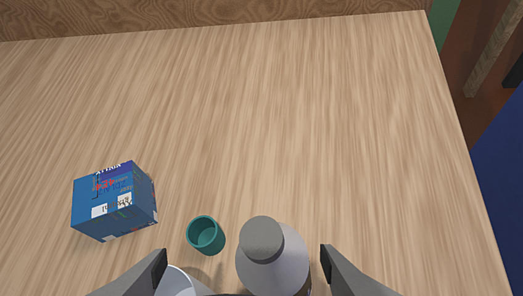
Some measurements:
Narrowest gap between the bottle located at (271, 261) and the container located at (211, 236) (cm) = 5.8
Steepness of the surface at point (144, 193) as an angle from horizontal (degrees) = 90
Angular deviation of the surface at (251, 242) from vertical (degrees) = 90
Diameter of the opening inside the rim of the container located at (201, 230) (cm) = 3.4
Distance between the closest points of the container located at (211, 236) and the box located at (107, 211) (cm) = 6.5
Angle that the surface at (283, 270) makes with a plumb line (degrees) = 26
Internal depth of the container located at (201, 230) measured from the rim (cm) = 3.5
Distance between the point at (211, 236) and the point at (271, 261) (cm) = 20.1
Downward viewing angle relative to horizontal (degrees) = 55
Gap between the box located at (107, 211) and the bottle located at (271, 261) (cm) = 16.0
